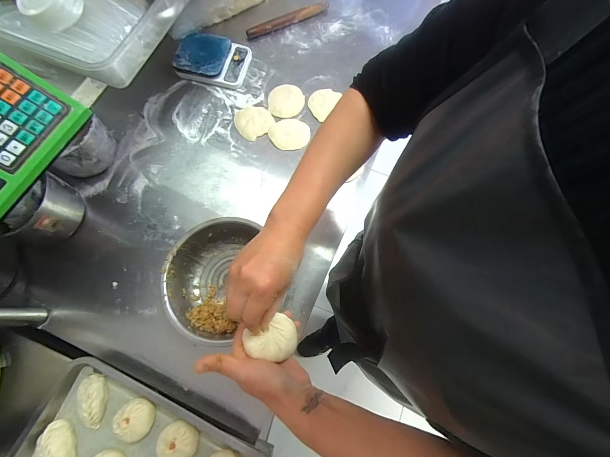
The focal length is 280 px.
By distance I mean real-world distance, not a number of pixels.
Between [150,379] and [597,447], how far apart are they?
664 millimetres

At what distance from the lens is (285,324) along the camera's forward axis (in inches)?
14.26

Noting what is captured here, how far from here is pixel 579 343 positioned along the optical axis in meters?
0.149

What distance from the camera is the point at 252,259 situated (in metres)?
0.311

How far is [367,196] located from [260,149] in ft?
1.818

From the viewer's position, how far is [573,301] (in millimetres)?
152

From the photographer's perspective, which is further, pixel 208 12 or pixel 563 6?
pixel 208 12

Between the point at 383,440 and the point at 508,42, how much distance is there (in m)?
0.369

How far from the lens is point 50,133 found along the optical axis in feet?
1.272

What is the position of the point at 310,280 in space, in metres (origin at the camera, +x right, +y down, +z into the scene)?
(0.013, 0.112, 0.617)

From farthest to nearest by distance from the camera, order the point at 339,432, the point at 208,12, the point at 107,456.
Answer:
the point at 208,12, the point at 107,456, the point at 339,432

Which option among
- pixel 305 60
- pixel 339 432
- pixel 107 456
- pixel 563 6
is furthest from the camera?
pixel 305 60

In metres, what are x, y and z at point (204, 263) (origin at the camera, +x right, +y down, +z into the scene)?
(-0.220, 0.077, 0.619)

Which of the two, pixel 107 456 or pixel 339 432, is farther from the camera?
pixel 107 456

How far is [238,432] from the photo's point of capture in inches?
21.26

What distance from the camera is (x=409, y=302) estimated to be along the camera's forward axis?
9.20 inches

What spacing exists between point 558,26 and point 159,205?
0.697 metres

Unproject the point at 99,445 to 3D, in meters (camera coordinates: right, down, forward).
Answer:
(-0.381, 0.404, 0.527)

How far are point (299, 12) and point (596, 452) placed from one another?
3.223 feet

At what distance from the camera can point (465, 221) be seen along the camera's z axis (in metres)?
0.195

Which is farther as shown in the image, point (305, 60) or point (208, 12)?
point (305, 60)

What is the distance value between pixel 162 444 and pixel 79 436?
17.7 centimetres

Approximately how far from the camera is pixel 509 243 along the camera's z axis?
17.5 centimetres
